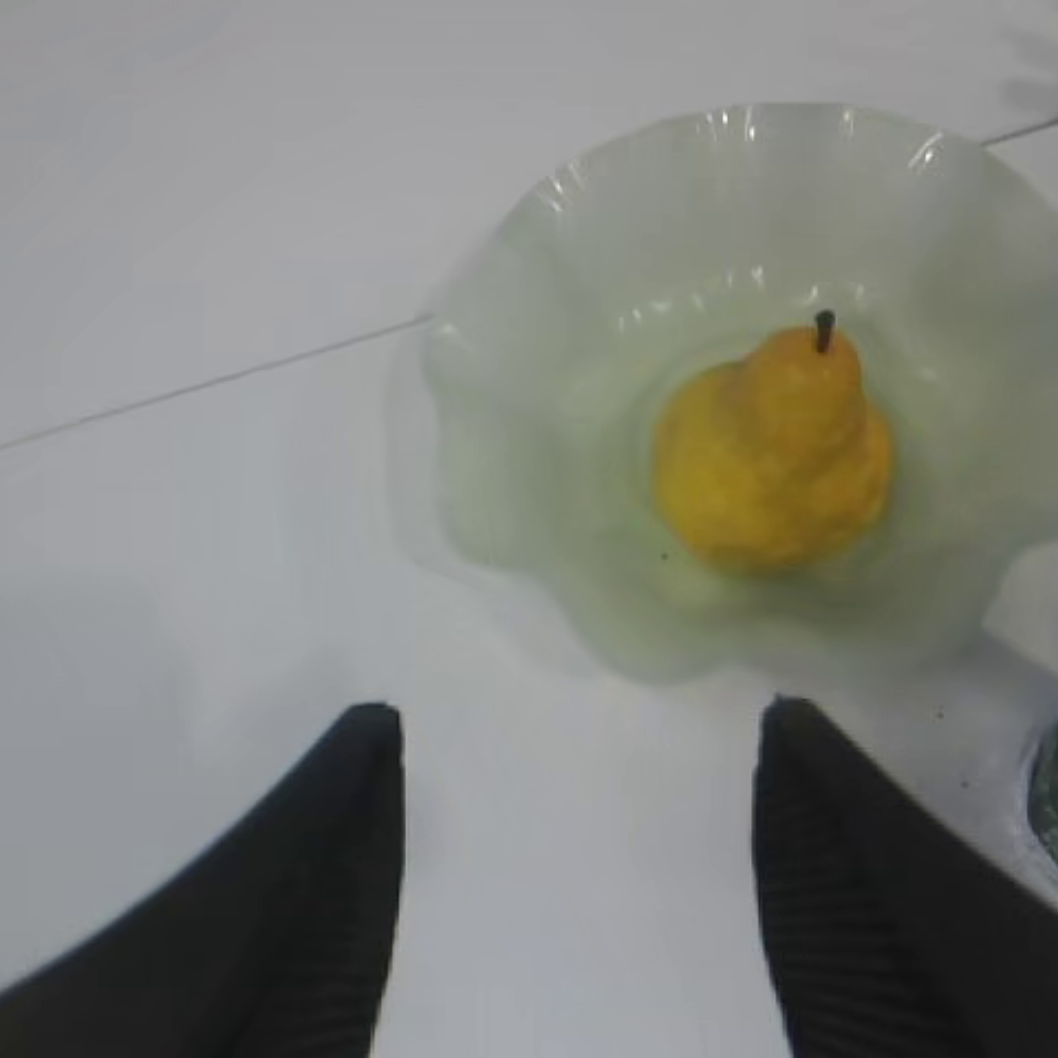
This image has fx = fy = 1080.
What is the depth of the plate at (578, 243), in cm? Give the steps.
Actual size ≈ 20.2 cm
Opposite edges: (769, 104), (779, 666)
Size in the image = sqrt((779 - 769)^2 + (666 - 104)^2) = 562 px
Depth = focal length * actual size / size in the image = 1080 * 20.2 / 562 = 38.8 cm
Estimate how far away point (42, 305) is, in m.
0.492
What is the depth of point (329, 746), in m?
0.106
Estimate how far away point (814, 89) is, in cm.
47.0
